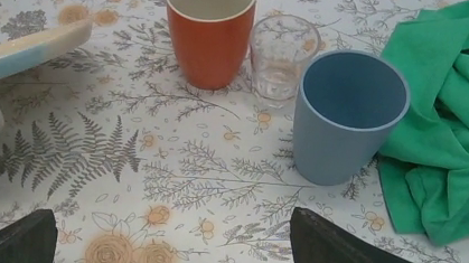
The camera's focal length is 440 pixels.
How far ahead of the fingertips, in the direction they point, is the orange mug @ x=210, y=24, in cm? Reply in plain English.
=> The along-axis distance from the fingertips to the orange mug @ x=210, y=24 works out to 24.5 centimeters.
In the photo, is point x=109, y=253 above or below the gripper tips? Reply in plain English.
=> In the photo, point x=109, y=253 is below the gripper tips.
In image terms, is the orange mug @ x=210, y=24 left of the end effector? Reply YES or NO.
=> NO.
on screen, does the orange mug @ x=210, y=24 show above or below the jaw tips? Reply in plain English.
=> In the image, the orange mug @ x=210, y=24 is above the jaw tips.
